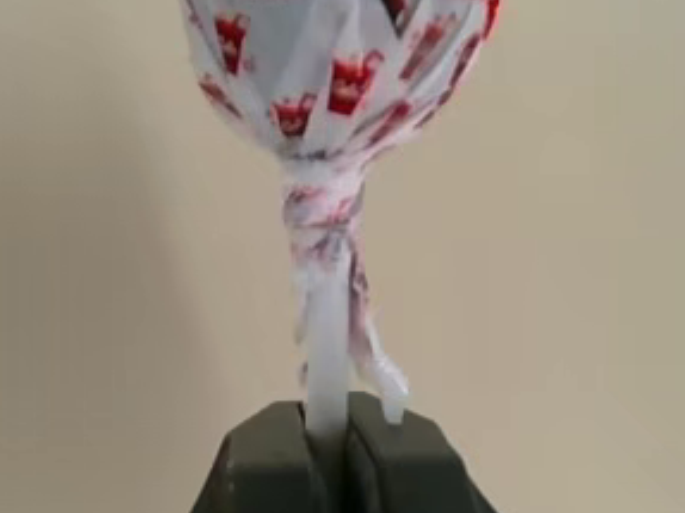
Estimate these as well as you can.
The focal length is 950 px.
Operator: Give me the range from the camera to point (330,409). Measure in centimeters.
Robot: The camera is 8.9 cm from point (330,409).
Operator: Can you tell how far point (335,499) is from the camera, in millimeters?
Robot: 82 mm.
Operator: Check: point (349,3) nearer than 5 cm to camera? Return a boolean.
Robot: false
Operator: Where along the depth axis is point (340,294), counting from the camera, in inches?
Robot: Its depth is about 3.7 in.
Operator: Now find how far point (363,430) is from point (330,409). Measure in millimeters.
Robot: About 6 mm apart.
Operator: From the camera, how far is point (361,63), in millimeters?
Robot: I'd say 88 mm.
